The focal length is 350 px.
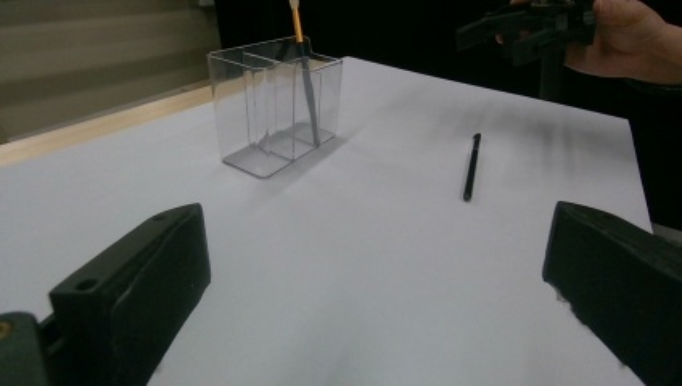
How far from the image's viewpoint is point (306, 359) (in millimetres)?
183

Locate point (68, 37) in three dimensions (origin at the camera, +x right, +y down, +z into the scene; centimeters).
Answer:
(-94.6, -53.9, 120.1)

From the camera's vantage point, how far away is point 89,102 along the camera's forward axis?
1323 millimetres

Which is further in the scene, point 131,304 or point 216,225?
point 216,225

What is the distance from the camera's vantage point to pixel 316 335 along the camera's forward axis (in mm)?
195

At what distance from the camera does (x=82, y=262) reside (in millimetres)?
223

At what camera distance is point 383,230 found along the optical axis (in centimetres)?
27.5

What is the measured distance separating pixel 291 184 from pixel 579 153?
351 millimetres

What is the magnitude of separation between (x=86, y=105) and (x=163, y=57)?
0.368m

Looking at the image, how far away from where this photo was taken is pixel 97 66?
130.0 cm

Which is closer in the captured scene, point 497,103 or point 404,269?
point 404,269

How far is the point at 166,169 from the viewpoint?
321mm

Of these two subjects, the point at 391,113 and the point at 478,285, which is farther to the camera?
the point at 391,113

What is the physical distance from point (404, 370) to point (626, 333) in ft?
0.439

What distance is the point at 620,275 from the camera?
69mm

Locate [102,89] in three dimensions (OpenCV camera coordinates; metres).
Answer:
(-0.927, -0.403, 1.341)

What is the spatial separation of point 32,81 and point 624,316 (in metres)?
1.601

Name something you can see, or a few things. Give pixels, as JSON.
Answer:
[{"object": "clear plastic organiser", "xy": [274, 108]}]
